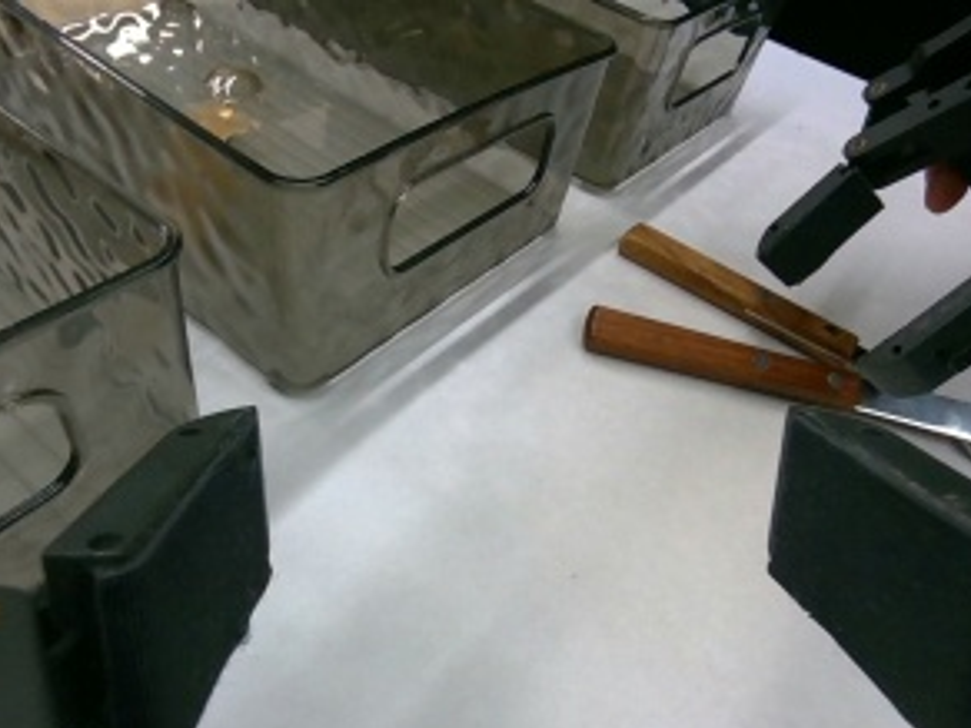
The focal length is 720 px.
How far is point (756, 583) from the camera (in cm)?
20.6
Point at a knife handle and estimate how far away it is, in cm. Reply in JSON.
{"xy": [626, 337], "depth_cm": 25.2}
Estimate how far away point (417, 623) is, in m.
0.18
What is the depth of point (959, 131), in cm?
22.1
